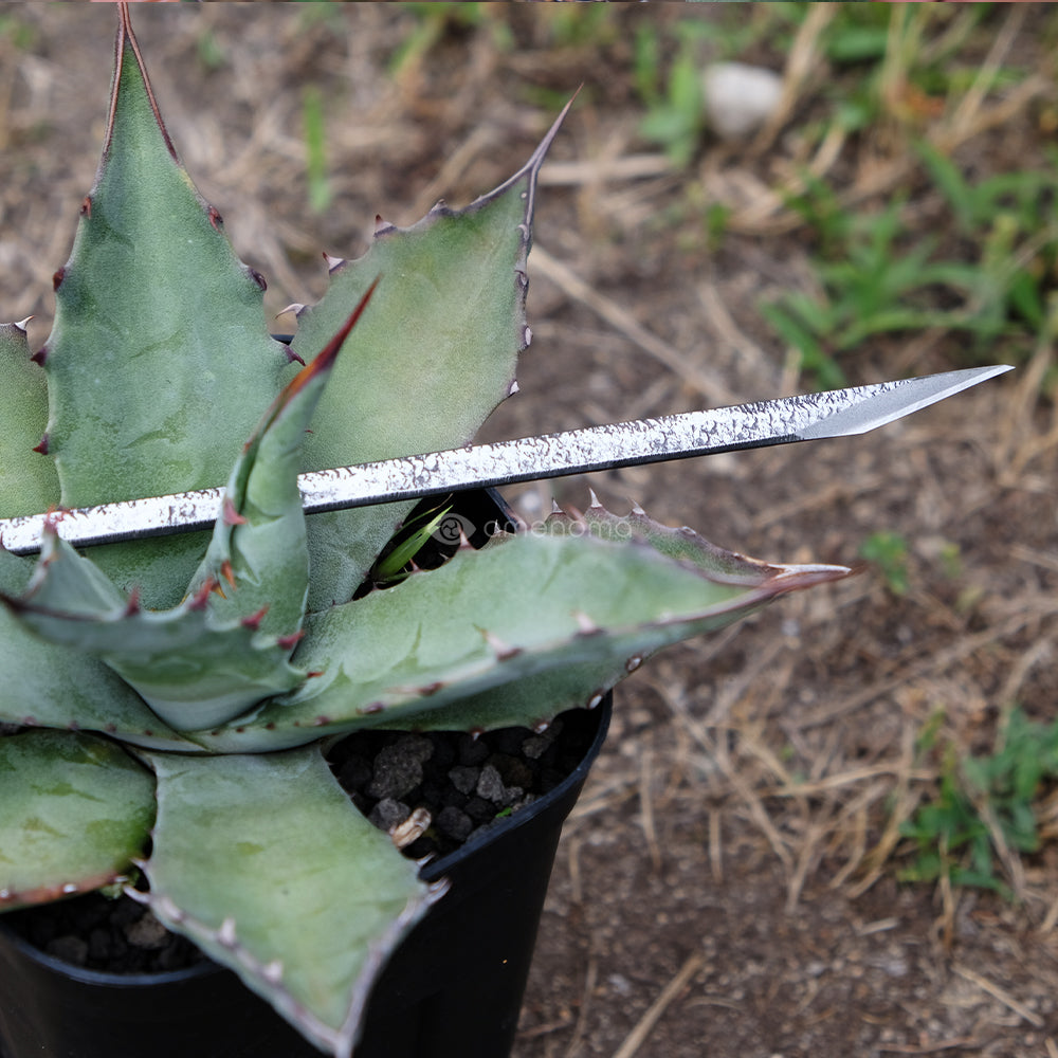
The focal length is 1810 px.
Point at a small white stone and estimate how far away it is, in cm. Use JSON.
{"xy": [740, 97], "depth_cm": 55.4}
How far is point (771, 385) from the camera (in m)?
0.51
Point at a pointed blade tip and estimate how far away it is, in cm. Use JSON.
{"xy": [897, 400], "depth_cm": 28.4}
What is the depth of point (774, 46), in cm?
57.7
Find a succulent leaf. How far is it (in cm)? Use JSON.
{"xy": [505, 634], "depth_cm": 25.7}
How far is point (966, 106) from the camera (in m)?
0.55
